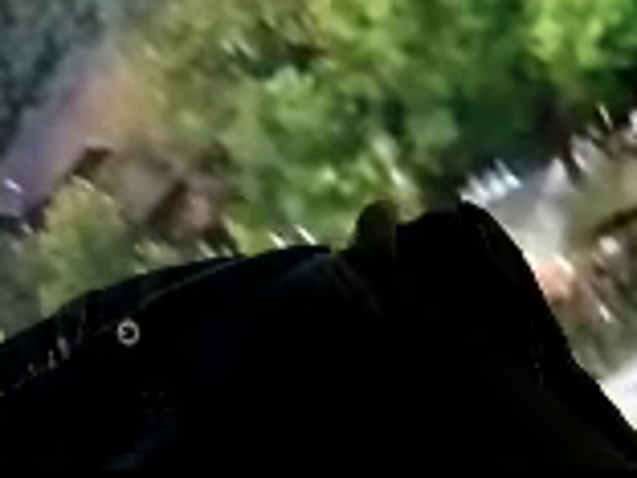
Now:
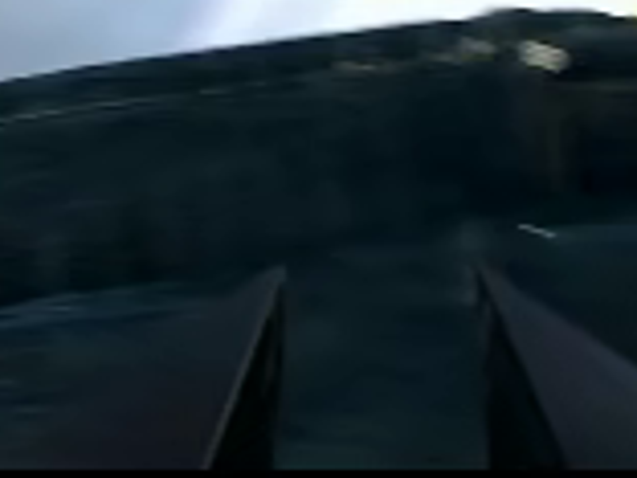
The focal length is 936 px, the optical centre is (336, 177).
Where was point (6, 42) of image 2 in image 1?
out of view
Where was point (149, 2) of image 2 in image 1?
out of view
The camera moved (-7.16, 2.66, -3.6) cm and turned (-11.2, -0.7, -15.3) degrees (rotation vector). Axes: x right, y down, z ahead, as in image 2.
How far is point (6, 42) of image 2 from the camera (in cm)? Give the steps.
In image 1: out of view, so can't triangulate
Estimated depth ~ 33.5 cm
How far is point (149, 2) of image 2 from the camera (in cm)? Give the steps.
In image 1: out of view, so can't triangulate
Estimated depth ~ 32.4 cm
